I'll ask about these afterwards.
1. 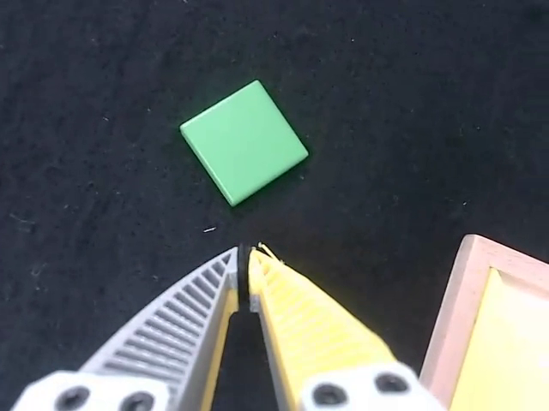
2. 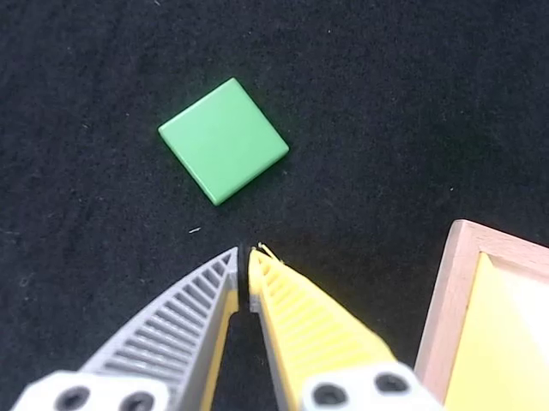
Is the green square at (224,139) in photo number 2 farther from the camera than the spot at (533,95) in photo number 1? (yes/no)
no
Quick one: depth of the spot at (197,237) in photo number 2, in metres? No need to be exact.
~0.15 meters
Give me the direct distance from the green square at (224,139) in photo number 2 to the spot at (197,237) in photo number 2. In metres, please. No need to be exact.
~0.04 meters
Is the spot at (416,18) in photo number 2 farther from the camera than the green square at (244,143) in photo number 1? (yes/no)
yes
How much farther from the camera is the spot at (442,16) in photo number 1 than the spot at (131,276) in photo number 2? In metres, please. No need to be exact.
0.03 meters
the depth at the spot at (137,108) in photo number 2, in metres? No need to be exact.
~0.15 meters
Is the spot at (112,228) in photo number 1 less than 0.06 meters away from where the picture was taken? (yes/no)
no
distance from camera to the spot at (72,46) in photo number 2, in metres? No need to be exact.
~0.15 meters
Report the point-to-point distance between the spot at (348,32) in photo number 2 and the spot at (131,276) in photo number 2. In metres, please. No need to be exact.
~0.13 meters
